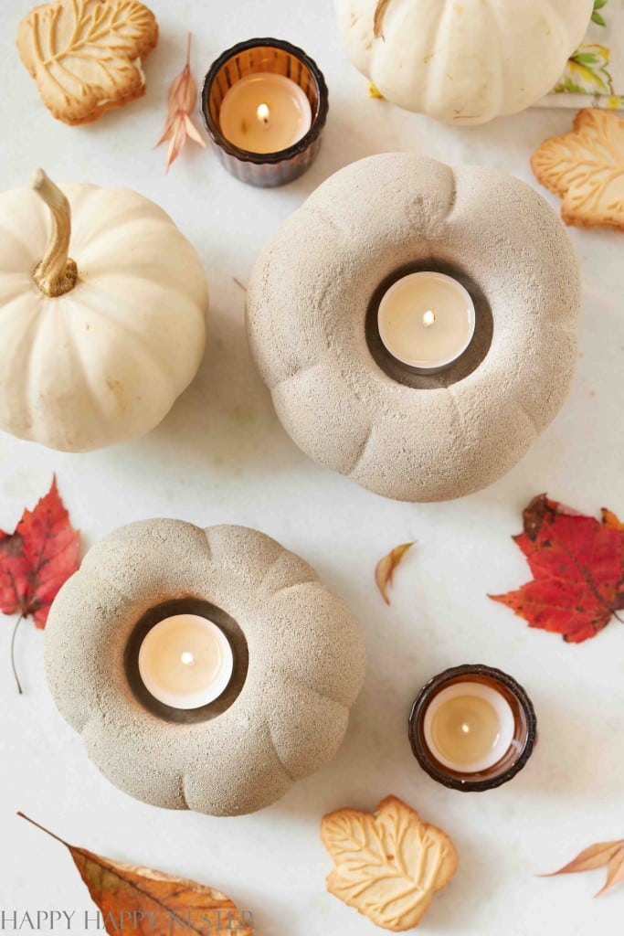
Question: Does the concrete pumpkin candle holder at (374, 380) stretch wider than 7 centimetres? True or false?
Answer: True

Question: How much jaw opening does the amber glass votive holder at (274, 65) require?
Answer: 5.3 centimetres

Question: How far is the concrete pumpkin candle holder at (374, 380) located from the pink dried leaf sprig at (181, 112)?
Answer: 16.3 centimetres

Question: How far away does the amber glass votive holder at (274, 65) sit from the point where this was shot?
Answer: 60.9 centimetres

